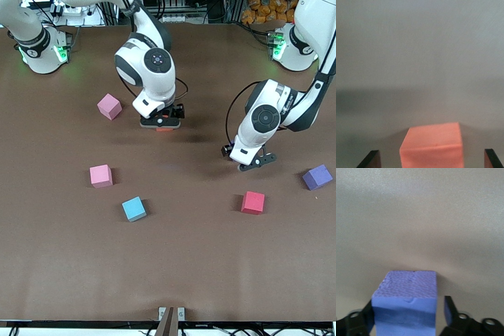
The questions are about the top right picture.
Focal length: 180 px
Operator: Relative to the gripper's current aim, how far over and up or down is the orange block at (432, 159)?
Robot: left by 0.0 inches, down by 0.3 inches
